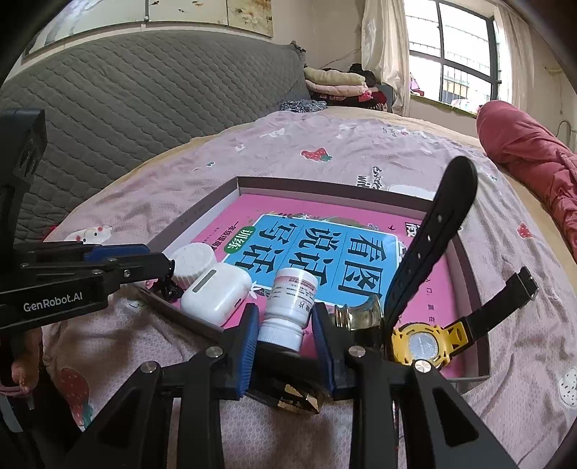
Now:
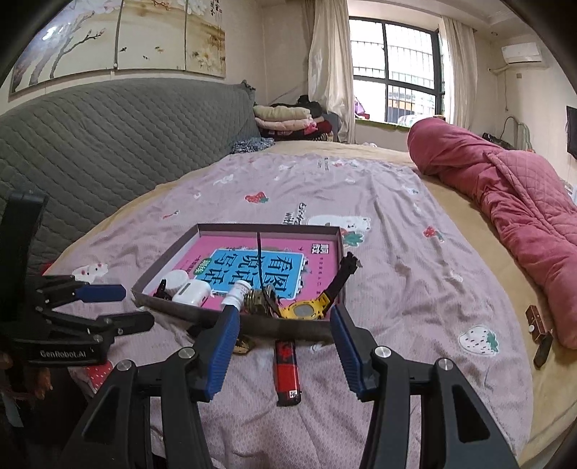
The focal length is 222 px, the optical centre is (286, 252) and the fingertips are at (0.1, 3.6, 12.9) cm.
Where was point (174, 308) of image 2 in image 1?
[182, 318]
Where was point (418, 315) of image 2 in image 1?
[529, 348]
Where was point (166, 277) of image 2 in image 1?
[179, 254]
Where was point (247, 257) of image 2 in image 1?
[312, 231]
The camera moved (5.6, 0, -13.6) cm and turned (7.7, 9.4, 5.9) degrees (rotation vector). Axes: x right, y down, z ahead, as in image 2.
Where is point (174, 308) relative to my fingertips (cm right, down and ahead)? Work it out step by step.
Same point in image 1: (182, 318)
Lens distortion: large, but it mostly cancels out here
Corrected for the turn = (182, 318) rotated by (-7.7, -9.4, -5.9) degrees = (136, 375)
Shift in y = 375 - 308 = 67 px
Pixels from centre = 375 - 252 = 123 px
Depth = (focal length * move down - pixels from centre * move ahead) / shift = (222 * 0 - 123 * (-13.6)) / 67 = (0 - (-1672.8)) / 67 = 1672.8 / 67 = 25.0 cm
Right of the camera ~ -14.2 cm
Down from the camera ~ 7.0 cm
From the fingertips = (right, down, depth) - fingertips = (-14.2, 7.0, 25.0) - (0.1, 3.6, 12.9) = (-14.3, 3.4, 12.1) cm
Between the fingers? no
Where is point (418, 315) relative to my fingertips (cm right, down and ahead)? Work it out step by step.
Same point in image 1: (529, 348)
Lens distortion: too large to triangulate
Depth ~ 26.2 cm
Right of the camera ~ 18.6 cm
Down from the camera ~ 8.8 cm
From the fingertips = (right, down, depth) - fingertips = (18.6, 8.8, 26.2) - (0.1, 3.6, 12.9) = (18.5, 5.2, 13.3) cm
Between the fingers? no
